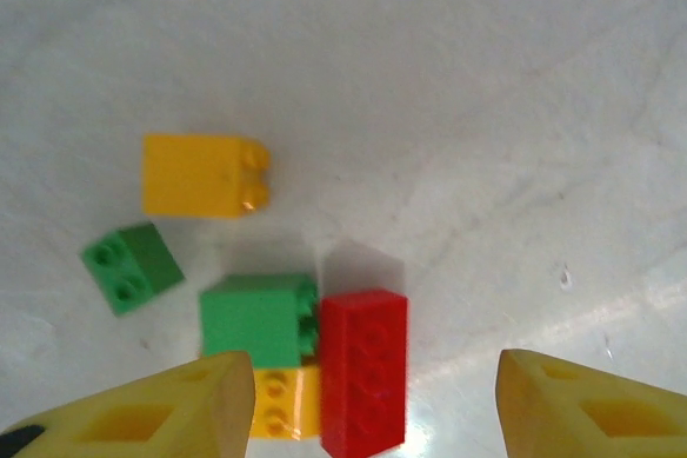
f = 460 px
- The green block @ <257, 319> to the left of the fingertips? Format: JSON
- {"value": true}
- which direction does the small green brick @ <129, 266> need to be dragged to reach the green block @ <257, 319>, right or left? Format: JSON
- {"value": "right"}
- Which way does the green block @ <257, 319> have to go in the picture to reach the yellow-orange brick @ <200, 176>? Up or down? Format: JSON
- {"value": "up"}
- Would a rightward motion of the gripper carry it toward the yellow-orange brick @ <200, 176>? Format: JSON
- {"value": false}
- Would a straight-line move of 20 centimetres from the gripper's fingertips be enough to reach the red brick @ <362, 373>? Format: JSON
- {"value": true}
